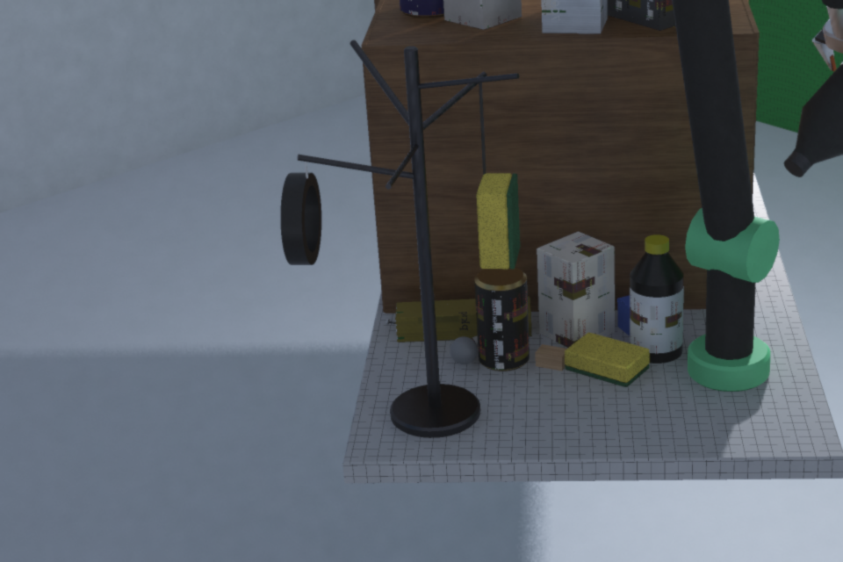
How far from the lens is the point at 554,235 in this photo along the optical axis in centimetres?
201.8

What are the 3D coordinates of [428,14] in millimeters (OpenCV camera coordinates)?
(9, -355, 2016)

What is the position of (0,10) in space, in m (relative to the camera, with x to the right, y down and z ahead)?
(-1.327, -0.854, 4.767)

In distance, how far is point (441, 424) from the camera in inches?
70.69

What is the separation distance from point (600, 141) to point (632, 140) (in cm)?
4.2

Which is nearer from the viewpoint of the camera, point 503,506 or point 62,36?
point 503,506

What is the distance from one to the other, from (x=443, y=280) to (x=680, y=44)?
55.5cm

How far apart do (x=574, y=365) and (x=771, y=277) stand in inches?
15.04

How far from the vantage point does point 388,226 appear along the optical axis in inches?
80.09

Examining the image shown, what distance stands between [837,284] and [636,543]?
4.372ft

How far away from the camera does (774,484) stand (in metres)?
3.308

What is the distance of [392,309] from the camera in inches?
82.28

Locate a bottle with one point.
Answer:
(657, 302)

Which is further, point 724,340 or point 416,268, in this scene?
point 416,268

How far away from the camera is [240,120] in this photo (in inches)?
215.94

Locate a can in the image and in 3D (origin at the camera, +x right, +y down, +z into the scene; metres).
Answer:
(502, 319), at (0.102, 0.048, 1.891)

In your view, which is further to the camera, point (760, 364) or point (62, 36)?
point (62, 36)

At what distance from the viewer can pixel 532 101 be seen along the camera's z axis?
1938mm

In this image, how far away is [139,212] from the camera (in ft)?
16.101
